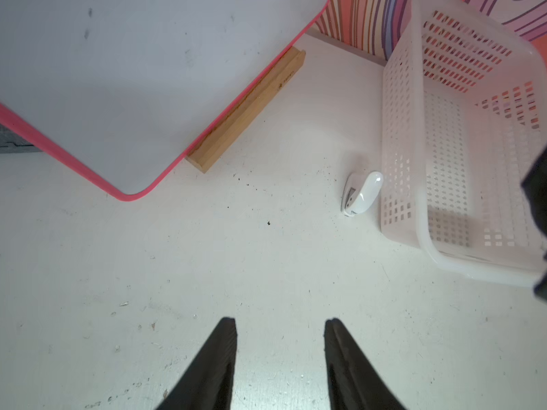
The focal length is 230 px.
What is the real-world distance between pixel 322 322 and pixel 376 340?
0.083 m

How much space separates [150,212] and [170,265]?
0.059 meters

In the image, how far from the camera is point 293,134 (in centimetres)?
32.4

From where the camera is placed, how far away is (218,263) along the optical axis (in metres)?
0.266

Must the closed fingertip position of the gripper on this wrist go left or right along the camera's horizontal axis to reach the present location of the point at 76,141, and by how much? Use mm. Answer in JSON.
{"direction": "left", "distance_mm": 111}

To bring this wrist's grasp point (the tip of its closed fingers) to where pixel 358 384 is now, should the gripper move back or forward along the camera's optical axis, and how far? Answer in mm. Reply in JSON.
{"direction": "back", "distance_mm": 34}

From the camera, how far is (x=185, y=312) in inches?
9.78

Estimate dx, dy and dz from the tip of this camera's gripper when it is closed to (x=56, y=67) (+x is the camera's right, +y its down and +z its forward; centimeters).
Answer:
(-9.9, -10.7, 0.7)

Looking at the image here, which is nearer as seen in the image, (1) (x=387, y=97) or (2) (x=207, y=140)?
(2) (x=207, y=140)

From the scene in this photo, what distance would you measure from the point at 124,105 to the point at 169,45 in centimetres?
4.6

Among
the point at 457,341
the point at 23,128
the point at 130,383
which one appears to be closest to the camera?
the point at 23,128

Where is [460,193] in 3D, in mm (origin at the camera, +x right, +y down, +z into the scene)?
(326, -20, 390)

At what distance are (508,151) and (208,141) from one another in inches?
18.34

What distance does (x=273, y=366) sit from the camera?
0.858 ft

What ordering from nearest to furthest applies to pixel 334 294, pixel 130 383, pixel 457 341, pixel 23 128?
pixel 23 128 < pixel 130 383 < pixel 334 294 < pixel 457 341

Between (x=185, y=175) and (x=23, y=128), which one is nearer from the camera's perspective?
(x=23, y=128)

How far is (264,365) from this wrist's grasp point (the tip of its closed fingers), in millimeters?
202

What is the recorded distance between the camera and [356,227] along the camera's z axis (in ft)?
1.060

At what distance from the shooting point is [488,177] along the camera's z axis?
1.245 ft

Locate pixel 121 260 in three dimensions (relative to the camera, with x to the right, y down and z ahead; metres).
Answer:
(-0.157, 0.053, 0.242)

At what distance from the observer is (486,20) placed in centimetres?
32.6

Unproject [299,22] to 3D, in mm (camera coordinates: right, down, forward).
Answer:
(32, -209, 276)

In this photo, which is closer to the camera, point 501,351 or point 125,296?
point 125,296

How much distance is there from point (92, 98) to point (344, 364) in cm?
16.3

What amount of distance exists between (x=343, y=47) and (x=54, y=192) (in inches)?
17.48

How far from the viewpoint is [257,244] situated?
282 millimetres

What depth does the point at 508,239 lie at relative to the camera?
13.18 inches
